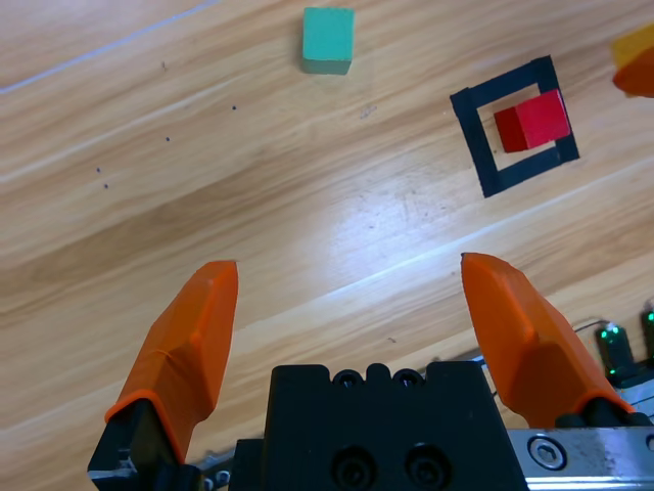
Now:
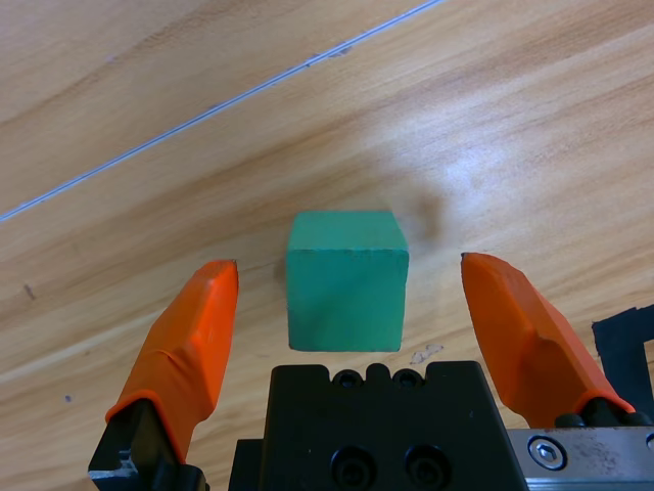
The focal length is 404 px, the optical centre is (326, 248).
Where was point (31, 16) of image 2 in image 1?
out of view
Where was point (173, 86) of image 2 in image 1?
out of view
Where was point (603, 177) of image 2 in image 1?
[440, 16]
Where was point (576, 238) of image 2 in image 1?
[434, 47]
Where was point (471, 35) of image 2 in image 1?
out of view
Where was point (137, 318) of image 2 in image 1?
[218, 84]
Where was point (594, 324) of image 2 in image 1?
[450, 96]
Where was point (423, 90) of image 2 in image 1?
out of view
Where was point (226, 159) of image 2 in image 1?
out of view
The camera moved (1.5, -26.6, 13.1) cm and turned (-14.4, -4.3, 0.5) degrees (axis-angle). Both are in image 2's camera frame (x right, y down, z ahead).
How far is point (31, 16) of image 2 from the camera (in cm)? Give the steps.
Match in image 1: out of view, so can't triangulate
Depth ≈ 13.9 cm
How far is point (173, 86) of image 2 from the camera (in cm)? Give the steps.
Match in image 1: out of view, so can't triangulate
Depth ≈ 14.8 cm
